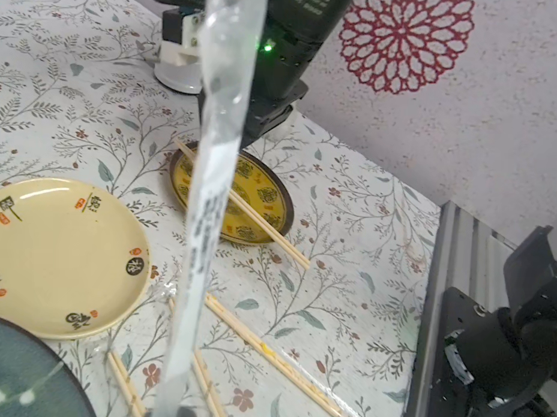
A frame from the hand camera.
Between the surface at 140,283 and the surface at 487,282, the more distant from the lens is the surface at 487,282.
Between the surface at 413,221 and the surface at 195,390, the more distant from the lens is the surface at 413,221.
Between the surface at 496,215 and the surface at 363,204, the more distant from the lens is the surface at 496,215.
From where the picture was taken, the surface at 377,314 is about 468 mm away.
